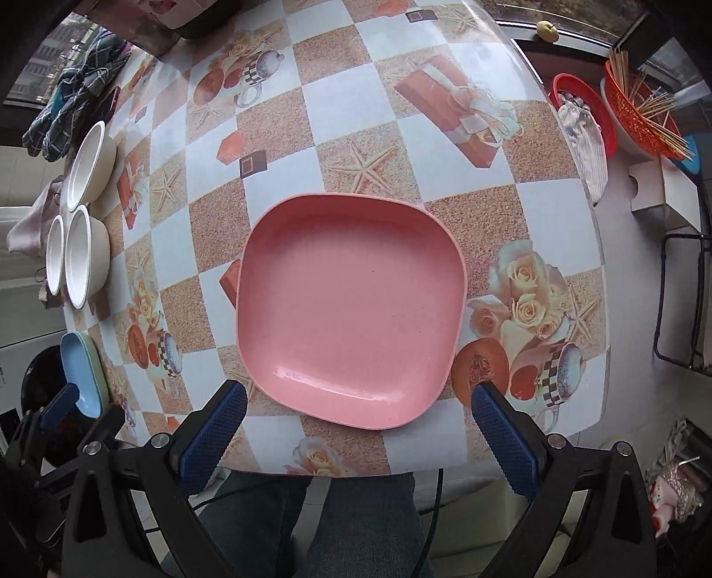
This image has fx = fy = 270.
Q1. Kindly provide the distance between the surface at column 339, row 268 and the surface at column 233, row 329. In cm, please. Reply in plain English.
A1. I'd say 9.8 centimeters.

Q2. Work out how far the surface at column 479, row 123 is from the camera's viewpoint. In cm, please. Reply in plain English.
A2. Close to 14.9 centimeters.

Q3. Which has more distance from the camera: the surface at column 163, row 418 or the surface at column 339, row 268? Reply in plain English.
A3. It's the surface at column 163, row 418.

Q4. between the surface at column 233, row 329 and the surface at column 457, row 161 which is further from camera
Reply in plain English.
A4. My answer is the surface at column 233, row 329.

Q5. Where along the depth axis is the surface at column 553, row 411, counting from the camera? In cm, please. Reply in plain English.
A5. About 15.8 centimeters from the camera.

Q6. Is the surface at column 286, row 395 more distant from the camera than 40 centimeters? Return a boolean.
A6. false

